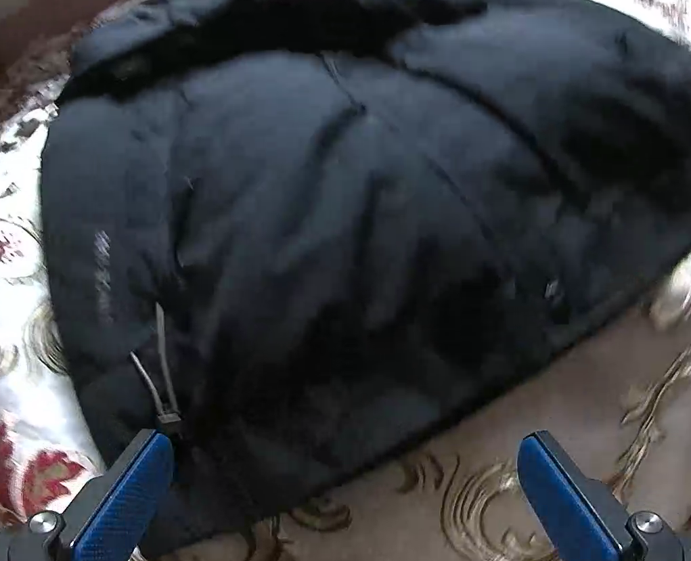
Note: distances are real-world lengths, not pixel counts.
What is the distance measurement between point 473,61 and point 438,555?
0.262 metres

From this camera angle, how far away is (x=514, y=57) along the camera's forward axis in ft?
0.655

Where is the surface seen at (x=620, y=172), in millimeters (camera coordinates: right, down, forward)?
(134, -56, 167)

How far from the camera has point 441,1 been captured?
33.9 cm

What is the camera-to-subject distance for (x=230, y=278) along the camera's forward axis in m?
0.168

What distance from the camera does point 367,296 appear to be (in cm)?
16.2

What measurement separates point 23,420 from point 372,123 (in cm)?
24.4

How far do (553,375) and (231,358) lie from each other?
0.464ft

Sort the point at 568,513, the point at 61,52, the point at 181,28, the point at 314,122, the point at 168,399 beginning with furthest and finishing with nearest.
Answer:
the point at 61,52 → the point at 181,28 → the point at 314,122 → the point at 168,399 → the point at 568,513

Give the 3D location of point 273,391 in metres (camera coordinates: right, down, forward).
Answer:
(-0.028, 0.043, 0.157)

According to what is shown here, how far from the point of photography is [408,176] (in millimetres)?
170

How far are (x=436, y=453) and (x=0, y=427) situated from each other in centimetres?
24.0

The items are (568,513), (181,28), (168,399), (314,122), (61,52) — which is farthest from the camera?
(61,52)

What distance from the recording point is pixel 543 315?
0.161 m

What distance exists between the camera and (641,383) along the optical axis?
6.17 inches

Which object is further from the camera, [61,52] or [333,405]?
[61,52]

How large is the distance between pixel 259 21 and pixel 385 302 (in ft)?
0.946

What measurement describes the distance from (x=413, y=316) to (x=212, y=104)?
0.162 metres

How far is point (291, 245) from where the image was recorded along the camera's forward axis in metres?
0.168

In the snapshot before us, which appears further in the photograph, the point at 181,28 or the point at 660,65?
the point at 181,28

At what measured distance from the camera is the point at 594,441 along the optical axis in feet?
0.500

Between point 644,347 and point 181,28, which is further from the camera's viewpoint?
point 181,28

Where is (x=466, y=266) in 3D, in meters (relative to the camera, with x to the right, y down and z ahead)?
(0.049, -0.006, 0.164)
